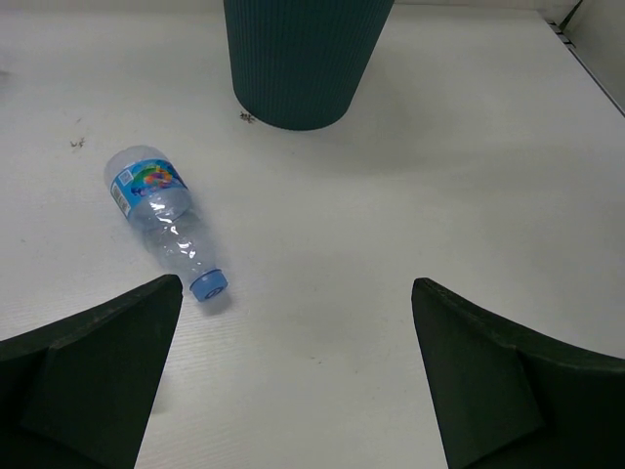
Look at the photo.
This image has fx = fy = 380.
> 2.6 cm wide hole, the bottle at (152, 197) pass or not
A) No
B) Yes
A) No
